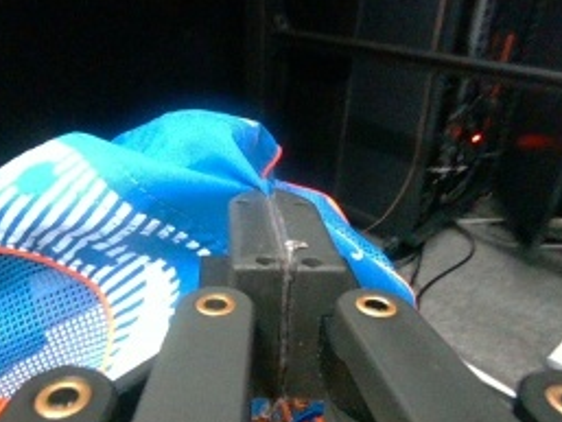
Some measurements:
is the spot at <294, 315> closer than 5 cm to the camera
No
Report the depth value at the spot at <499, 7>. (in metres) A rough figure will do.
Depth: 1.73 m.
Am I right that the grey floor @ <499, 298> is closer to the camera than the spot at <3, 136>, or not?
No
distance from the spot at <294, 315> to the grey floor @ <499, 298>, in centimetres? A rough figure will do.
It comes to 169 cm.
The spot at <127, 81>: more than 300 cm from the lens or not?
No
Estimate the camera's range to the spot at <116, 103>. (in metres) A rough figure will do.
Somewhere near 1.16 m.
